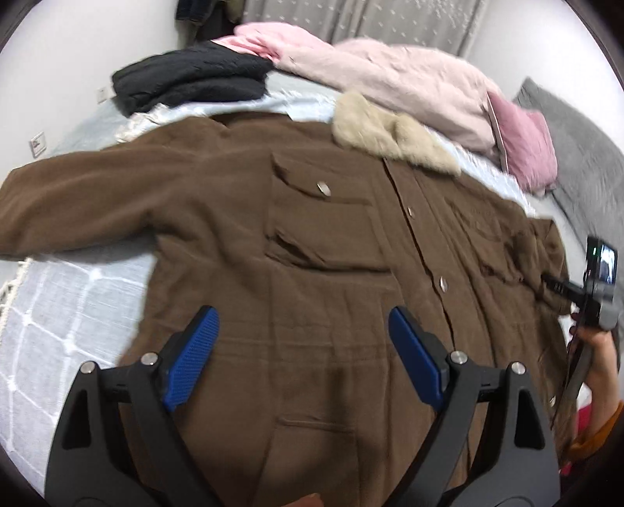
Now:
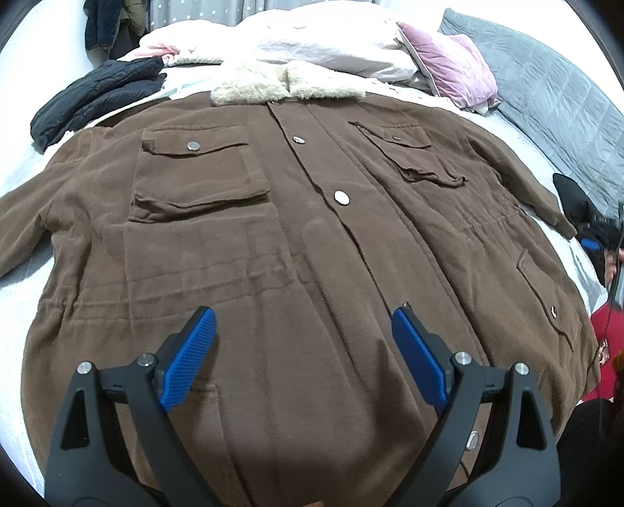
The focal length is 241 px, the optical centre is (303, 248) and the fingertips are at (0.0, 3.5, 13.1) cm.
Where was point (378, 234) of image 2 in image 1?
[463, 322]
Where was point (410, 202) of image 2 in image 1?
[484, 296]
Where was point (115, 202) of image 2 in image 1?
[250, 229]
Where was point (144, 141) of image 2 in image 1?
[278, 166]
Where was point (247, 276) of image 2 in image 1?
[383, 343]
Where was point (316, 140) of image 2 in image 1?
[423, 216]
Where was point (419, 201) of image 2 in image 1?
[489, 295]
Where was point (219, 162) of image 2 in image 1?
[350, 218]
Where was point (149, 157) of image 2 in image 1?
[283, 186]
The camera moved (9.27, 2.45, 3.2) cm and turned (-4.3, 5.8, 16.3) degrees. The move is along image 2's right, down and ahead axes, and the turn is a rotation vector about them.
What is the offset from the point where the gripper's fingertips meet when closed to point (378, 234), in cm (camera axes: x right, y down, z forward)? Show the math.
Match in image 1: (463, 322)
Lens distortion: too large to triangulate
Depth ≈ 17.9 cm
Right of the camera ≈ 5.8 cm
Down from the camera ≈ -1.1 cm
Offset = (right, down, depth) − fingertips = (5.8, -1.1, 17.9) − (0.0, 3.5, 13.1) = (5.8, -4.6, 4.8) cm
Would closing now pinch that exact spot? no
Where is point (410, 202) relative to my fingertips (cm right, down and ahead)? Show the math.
Match in image 1: (484, 296)
Lens distortion: too large to triangulate
Depth ≈ 20.6 cm
Right of the camera ≈ 10.0 cm
Down from the camera ≈ -4.3 cm
Offset = (right, down, depth) − fingertips = (10.0, -4.3, 20.6) − (0.0, 3.5, 13.1) = (10.0, -7.8, 7.5) cm
Would closing now pinch that exact spot? no
